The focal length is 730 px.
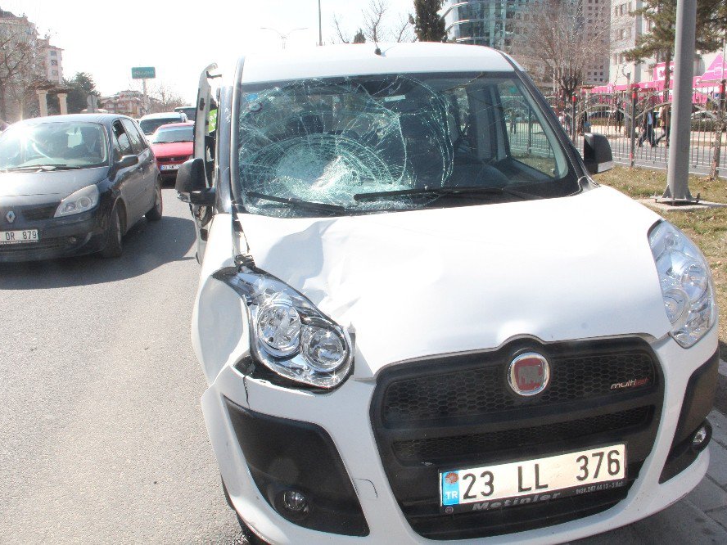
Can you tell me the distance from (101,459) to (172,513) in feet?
2.37

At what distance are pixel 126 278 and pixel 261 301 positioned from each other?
5608mm

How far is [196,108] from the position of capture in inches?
263

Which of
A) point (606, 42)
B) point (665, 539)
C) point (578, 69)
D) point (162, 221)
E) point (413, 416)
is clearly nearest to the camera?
point (413, 416)

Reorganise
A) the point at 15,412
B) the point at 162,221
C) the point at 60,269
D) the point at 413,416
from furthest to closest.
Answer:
1. the point at 162,221
2. the point at 60,269
3. the point at 15,412
4. the point at 413,416

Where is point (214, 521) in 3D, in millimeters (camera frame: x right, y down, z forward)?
(-607, 1012, 2947)

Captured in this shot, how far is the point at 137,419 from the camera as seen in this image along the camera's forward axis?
4.00m

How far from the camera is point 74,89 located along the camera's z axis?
248 ft

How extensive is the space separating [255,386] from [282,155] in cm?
146

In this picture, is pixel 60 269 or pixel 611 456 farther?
pixel 60 269

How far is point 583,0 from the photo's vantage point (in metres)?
38.5

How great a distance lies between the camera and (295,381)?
2.15 m

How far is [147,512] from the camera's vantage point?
304 cm

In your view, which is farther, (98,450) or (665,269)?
(98,450)

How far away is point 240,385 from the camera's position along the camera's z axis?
222cm

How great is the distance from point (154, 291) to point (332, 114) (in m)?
3.92

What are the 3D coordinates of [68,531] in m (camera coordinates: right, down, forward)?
(-1.19, 1.04, 2.92)

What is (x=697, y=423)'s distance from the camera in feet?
7.89

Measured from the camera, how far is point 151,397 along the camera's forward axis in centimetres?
431

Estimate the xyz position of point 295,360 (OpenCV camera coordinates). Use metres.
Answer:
(-0.20, 0.26, 2.18)

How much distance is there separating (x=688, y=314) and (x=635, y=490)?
595 mm

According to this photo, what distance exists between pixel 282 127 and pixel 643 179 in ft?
31.6

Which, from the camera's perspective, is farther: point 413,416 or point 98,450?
point 98,450
